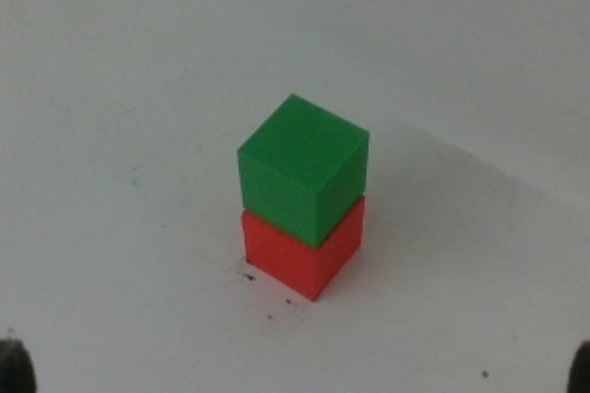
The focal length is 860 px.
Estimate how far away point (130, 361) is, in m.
0.479
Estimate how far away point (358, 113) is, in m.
0.580
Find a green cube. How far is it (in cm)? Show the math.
Pixel: (302, 157)
Edges: (271, 221), (334, 114)
Apparent size = sqrt((334 - 271)^2 + (221 - 114)^2) = 124 px
True size ≈ 6.6 cm
Depth = focal length * true size / apparent size = 860 * 6.6 / 124 = 45.8 cm
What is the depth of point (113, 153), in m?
0.564
